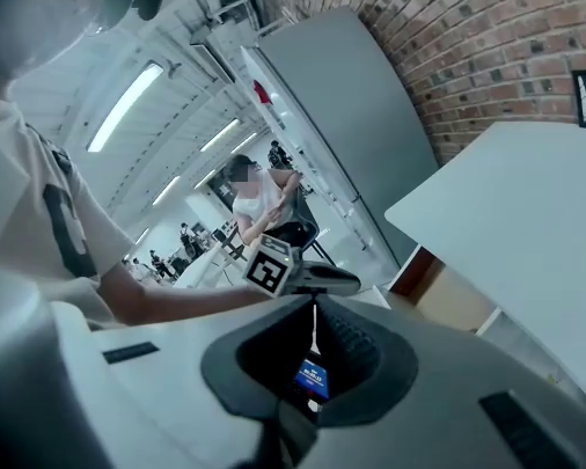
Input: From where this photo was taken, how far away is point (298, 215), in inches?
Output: Somewhere near 51.5 inches.
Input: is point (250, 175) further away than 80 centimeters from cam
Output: yes
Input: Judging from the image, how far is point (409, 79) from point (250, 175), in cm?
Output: It comes to 111.2 centimeters.
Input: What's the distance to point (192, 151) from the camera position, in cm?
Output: It's roughly 394.6 centimeters from the lens.
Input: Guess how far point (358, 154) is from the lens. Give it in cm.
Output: Depth: 69.4 centimeters.
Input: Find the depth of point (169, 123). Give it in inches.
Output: About 103.0 inches from the camera.
